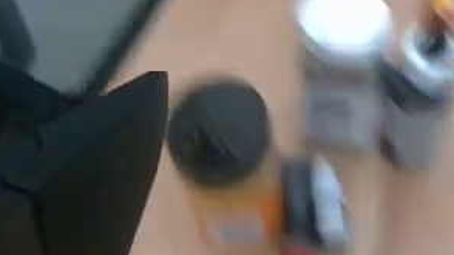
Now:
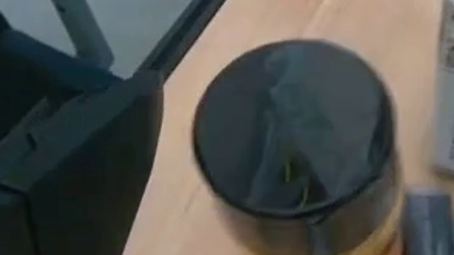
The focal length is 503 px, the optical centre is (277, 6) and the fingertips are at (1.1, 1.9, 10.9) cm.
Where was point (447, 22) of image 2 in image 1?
[304, 56]
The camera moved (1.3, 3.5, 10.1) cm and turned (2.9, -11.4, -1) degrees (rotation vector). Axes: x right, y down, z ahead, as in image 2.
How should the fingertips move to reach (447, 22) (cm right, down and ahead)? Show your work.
Match in image 1: (304, 56)
Lens distortion: small
Corrected for the turn = (304, 56) rotated by (-2.9, 11.4, 1) degrees = (406, 85)
Shift in y = 85 − 22 = 63 px
Pixels from centre = 85 − 6 = 79 px
Depth = (focal length × move down − pixels from centre × move ahead) ÷ shift = (503 × 3.5 − 79 × 10.1) ÷ 63 = (1760.5 − 797.9) ÷ 63 = 962.6 ÷ 63 = 15.3 cm
Right of the camera = (x − centre x) × depth ÷ focal length = (447 − 277) × 15.3 ÷ 503 = 5.2 cm
Down from the camera = (y − centre y) × depth ÷ focal length = (22 − 6) × 15.3 ÷ 503 = 0.5 cm
Offset = (right, down, depth) − fingertips = (5.2, 0.5, 15.3) − (1.1, 1.9, 10.9) = (4.1, -1.4, 4.4) cm
Would closing now pinch that exact spot? no
